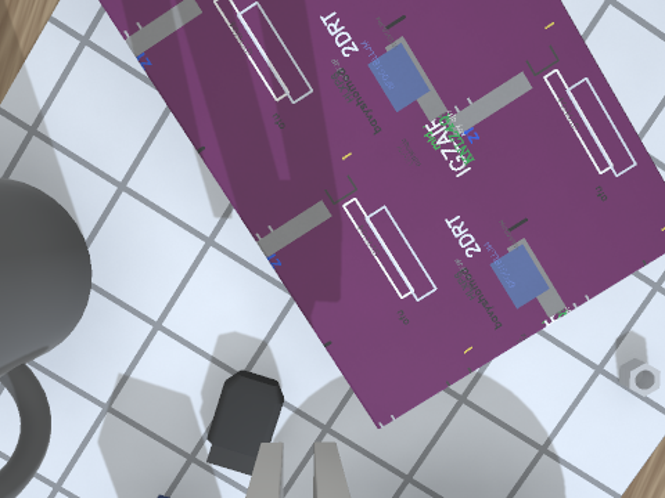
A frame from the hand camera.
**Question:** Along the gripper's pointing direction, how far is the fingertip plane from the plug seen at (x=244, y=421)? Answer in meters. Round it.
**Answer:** around 0.04 meters

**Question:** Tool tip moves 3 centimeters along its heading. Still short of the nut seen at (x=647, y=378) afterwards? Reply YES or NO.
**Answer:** YES

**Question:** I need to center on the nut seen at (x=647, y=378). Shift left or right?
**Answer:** right

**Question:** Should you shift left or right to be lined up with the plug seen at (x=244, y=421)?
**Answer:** left

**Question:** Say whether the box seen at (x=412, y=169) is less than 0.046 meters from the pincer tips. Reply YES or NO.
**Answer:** NO

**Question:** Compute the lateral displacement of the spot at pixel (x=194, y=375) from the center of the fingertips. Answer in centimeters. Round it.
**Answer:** left: 5 centimeters

